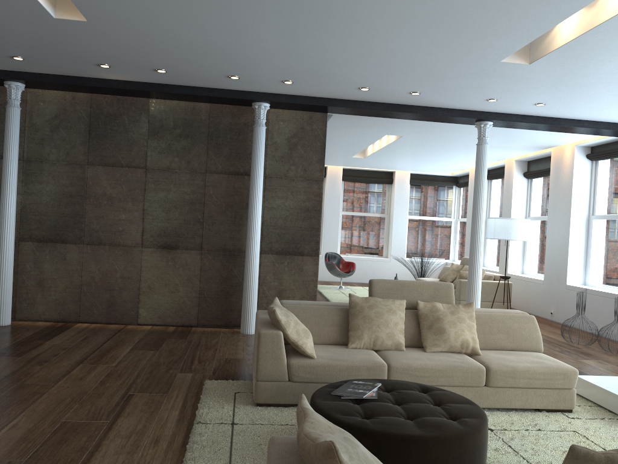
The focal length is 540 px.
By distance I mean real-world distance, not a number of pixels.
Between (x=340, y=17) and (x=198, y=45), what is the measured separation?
152 cm

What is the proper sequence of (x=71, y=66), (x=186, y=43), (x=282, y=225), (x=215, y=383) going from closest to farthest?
(x=215, y=383) < (x=186, y=43) < (x=71, y=66) < (x=282, y=225)

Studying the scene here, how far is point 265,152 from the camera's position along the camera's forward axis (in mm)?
7002

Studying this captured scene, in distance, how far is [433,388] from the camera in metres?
3.55

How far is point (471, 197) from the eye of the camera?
42.7 ft

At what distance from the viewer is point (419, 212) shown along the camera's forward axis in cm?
1461

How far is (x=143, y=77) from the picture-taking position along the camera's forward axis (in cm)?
620

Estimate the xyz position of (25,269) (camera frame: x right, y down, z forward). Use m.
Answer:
(-3.54, 0.46, 6.68)

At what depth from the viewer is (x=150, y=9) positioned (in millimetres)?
4177

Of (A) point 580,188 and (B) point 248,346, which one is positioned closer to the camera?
(B) point 248,346

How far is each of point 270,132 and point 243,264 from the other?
176 centimetres

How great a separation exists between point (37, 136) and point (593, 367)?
7.13 meters

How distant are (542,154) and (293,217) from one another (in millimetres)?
5589

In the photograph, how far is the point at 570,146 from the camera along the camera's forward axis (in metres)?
9.08

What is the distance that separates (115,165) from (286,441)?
18.4 ft

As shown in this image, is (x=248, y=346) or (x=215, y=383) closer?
(x=215, y=383)

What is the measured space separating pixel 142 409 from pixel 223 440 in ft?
2.72

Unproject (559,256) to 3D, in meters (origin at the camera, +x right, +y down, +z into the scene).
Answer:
(4.31, 0.42, 9.20)

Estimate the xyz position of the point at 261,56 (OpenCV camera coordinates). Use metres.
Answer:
(-0.46, -1.69, 5.17)

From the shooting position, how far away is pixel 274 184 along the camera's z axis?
23.0ft

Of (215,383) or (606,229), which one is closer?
(215,383)

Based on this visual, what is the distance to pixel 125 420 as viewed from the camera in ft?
11.9

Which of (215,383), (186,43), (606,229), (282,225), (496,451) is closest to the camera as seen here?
(496,451)
